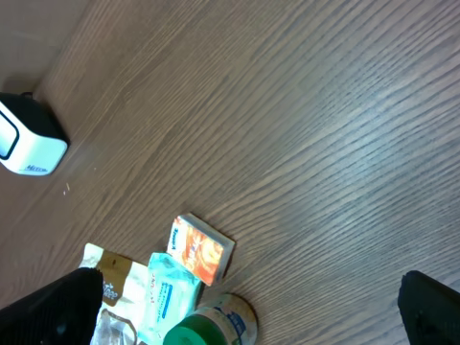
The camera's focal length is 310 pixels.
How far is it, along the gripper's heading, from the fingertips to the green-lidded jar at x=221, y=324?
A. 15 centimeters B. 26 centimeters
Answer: A.
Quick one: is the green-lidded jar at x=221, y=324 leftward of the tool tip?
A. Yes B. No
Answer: A.
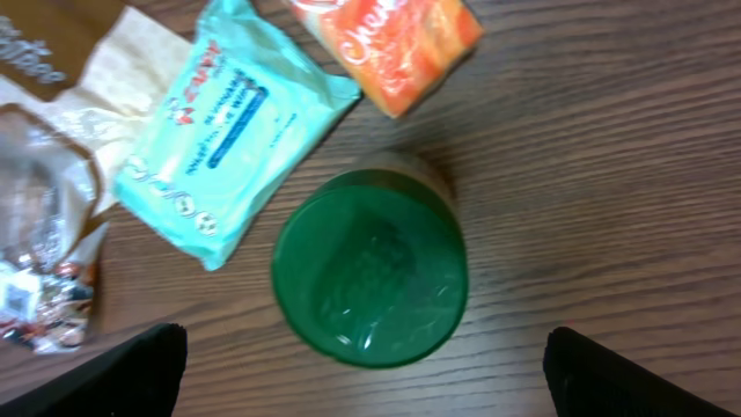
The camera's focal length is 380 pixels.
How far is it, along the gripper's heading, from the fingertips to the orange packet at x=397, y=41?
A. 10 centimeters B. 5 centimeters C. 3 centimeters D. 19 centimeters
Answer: A.
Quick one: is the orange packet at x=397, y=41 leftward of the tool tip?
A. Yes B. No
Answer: B.
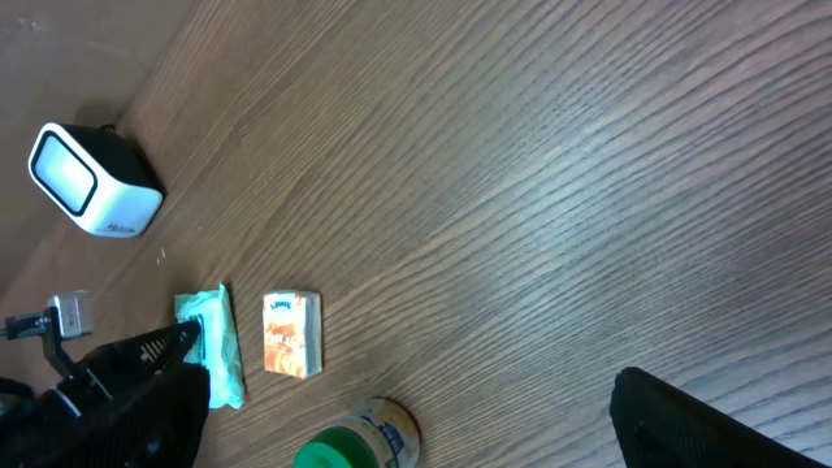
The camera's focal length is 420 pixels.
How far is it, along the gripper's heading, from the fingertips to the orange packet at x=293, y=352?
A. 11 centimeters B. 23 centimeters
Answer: B.
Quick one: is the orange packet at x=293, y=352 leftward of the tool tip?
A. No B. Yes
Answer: B.
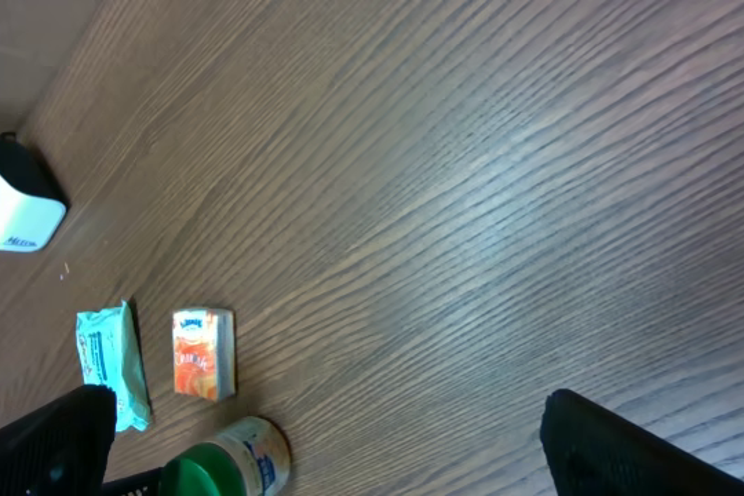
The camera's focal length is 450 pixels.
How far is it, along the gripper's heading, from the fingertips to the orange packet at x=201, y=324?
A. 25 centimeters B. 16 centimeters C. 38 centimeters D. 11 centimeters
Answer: A.
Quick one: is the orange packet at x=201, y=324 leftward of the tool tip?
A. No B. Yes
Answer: B.
